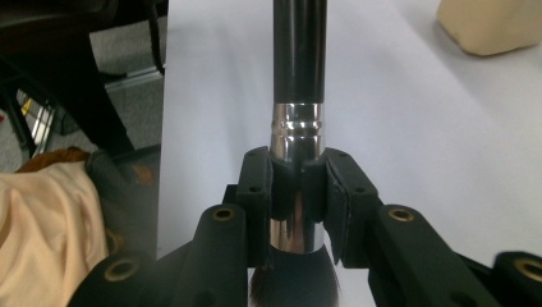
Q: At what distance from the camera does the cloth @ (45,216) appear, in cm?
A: 27.9
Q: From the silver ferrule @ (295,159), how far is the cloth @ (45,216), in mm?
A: 313
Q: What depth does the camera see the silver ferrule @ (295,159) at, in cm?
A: 8.4
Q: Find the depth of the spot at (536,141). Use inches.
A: 8.6
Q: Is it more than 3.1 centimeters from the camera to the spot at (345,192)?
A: Yep
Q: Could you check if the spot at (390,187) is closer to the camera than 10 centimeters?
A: Nope
